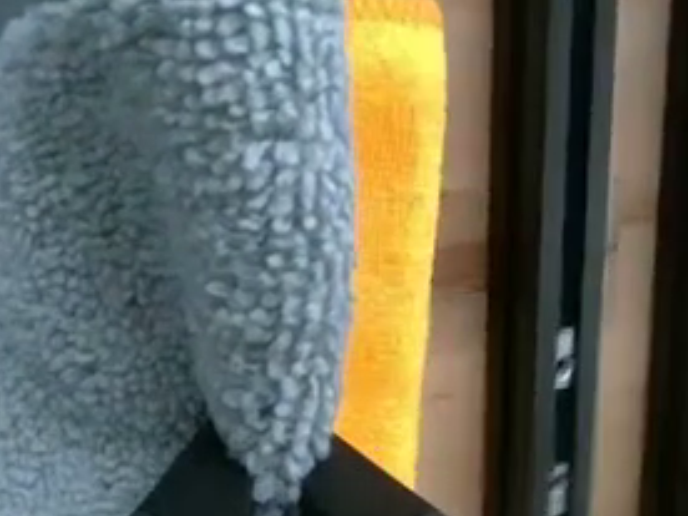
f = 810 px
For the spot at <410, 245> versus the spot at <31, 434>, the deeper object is the spot at <410, 245>.
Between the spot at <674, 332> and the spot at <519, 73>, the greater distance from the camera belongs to the spot at <674, 332>.
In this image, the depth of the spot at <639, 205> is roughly 23.7 cm.
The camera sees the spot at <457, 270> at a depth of 21.6 cm.
